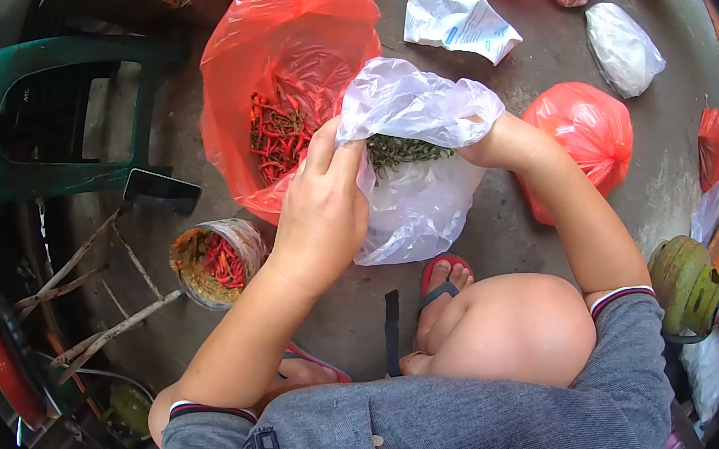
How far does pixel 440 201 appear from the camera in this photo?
299 mm

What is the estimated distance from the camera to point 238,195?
0.941ft

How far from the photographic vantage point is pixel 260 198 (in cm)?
28.7

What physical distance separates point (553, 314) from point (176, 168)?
67.4 cm

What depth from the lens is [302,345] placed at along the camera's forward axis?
61.2 centimetres

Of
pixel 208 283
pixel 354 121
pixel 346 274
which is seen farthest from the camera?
pixel 346 274

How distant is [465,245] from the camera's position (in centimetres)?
51.6

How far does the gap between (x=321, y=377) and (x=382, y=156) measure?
466mm

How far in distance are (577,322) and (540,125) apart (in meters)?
0.312

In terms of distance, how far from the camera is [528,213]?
1.598ft

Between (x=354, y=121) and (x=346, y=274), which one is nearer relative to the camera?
(x=354, y=121)

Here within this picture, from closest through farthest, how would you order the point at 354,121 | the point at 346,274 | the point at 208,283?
the point at 354,121
the point at 208,283
the point at 346,274

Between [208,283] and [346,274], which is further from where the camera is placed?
[346,274]

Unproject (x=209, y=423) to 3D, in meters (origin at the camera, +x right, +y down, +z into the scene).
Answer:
(-0.129, 0.173, 0.173)

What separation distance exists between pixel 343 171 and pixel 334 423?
0.185 metres

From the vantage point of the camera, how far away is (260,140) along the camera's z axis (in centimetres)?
48.2

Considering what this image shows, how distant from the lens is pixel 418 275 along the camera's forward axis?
532mm

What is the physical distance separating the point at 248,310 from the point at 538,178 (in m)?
0.278

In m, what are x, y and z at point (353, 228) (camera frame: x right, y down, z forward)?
(-0.004, 0.003, 0.215)

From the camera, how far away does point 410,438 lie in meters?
0.147

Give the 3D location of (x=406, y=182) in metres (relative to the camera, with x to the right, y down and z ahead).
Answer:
(0.066, -0.060, 0.394)

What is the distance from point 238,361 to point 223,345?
0.020 meters
